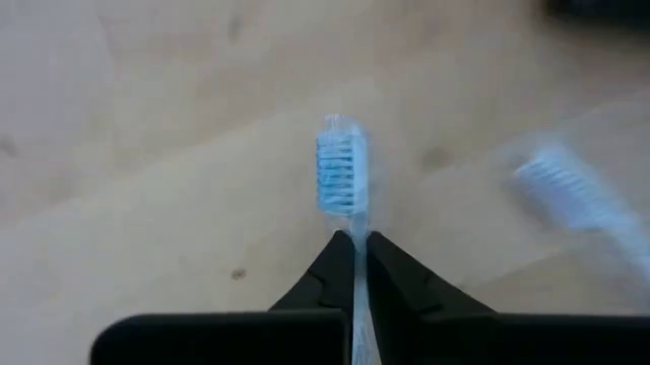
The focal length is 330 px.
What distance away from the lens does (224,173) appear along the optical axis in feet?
0.44

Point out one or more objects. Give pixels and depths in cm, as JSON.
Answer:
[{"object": "blue-bristled toothbrush", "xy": [340, 173], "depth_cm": 12.4}]

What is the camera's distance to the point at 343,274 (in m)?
0.07

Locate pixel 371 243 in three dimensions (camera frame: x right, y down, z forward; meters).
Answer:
(0.012, 0.017, 0.094)

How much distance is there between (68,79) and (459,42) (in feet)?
0.54

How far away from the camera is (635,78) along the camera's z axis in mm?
122

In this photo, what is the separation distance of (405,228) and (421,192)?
0.050 ft

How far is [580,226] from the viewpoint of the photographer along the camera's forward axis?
12.0 centimetres

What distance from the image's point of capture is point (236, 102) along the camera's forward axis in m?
0.14

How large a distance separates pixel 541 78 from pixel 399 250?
9.3cm

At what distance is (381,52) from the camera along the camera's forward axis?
131 mm

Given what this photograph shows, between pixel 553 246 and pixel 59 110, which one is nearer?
pixel 553 246

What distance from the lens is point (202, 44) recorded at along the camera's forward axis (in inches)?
5.41

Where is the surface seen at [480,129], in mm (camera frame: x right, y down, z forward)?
(59, -22, 126)

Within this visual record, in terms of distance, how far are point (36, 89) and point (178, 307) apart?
115 mm

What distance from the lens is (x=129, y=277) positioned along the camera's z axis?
0.14 metres
